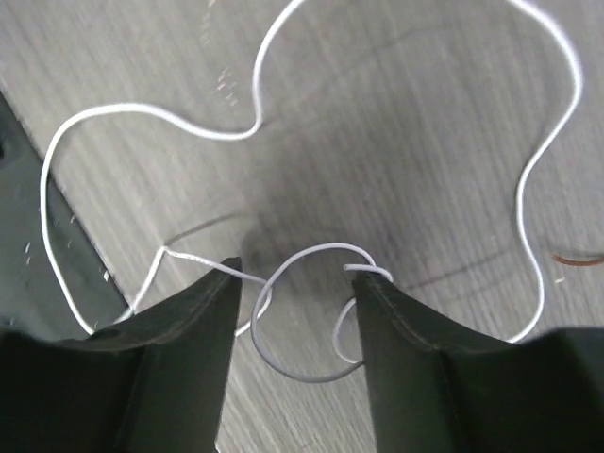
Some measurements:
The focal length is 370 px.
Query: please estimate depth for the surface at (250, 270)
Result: around 15.6cm
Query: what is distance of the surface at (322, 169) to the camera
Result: around 14.1cm
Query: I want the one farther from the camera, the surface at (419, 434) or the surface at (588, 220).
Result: the surface at (588, 220)
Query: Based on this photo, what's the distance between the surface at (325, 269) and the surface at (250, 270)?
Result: around 3.1cm
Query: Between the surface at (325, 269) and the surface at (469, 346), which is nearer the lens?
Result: the surface at (469, 346)
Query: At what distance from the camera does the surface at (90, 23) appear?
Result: around 13.4cm
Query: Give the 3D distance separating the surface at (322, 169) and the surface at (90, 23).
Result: around 10.1cm
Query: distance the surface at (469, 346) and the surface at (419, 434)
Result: around 2.3cm
